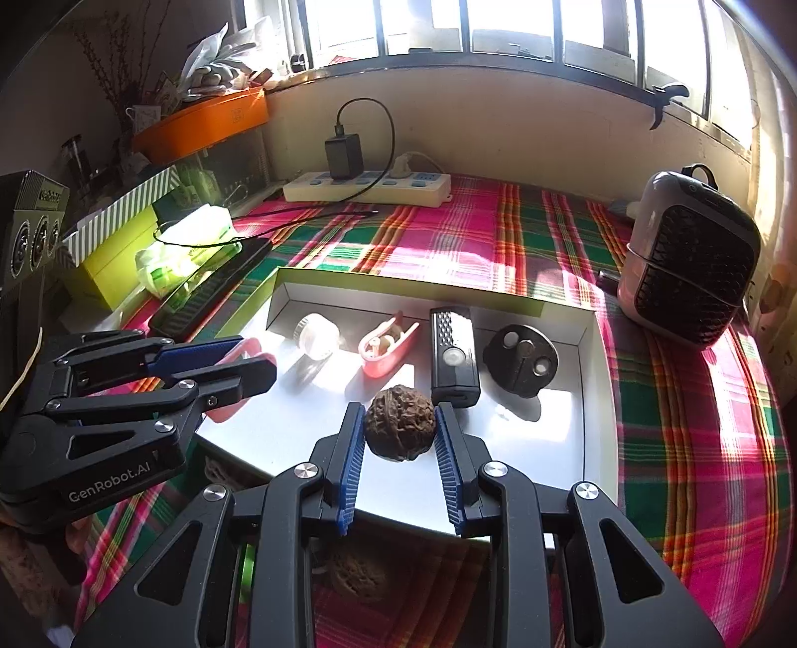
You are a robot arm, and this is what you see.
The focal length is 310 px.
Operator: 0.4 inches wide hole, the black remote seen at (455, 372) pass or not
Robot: No
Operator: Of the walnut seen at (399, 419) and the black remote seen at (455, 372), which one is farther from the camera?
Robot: The black remote
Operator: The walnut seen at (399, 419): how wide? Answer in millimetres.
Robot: About 26 millimetres
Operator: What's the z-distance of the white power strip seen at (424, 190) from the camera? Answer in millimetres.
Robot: About 357 millimetres
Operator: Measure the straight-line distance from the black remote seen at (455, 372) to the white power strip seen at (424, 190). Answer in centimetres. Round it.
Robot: About 28 centimetres
